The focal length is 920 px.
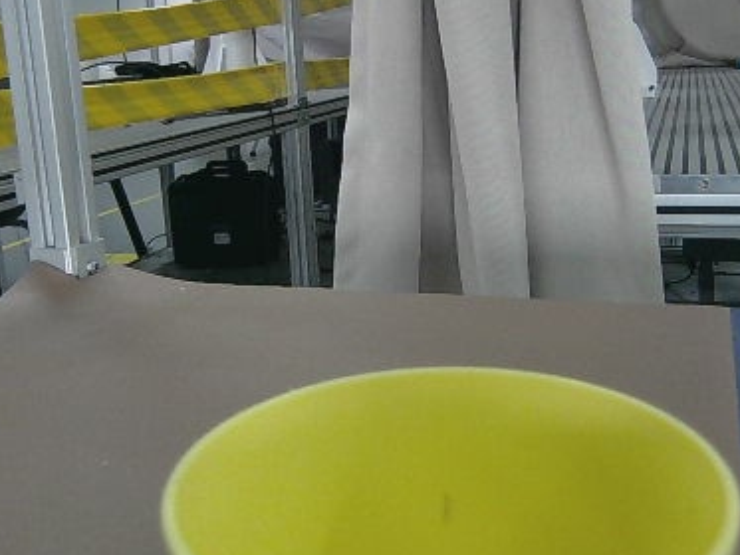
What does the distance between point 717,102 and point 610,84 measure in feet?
3.227

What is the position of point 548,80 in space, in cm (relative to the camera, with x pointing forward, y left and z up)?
(96.2, -18.9, 20.9)

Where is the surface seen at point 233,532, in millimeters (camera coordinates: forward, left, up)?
(142, 21, -38)

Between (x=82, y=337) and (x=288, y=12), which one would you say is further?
(x=288, y=12)

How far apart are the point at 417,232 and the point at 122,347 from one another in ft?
2.021

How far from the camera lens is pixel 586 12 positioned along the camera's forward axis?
930mm

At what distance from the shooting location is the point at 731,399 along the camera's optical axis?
0.359 meters

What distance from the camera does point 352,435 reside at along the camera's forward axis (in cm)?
16.0

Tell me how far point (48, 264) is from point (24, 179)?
0.052m

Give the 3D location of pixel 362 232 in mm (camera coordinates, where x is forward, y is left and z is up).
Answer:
(1027, 9, 50)

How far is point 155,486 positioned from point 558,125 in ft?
2.430

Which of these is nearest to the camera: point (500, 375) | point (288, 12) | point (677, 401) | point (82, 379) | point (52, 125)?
point (500, 375)

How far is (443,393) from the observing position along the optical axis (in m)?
0.161

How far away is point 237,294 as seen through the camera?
536 mm

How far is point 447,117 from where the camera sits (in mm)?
1021

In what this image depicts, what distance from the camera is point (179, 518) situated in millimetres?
124

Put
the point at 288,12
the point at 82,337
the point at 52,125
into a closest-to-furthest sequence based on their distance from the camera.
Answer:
the point at 82,337
the point at 52,125
the point at 288,12

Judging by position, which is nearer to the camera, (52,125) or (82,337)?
(82,337)

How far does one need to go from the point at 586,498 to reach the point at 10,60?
474 millimetres

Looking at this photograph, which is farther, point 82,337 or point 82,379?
point 82,337

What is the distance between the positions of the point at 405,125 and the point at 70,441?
0.708 metres

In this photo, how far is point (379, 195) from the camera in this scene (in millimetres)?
1017

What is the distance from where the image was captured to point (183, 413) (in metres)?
0.378
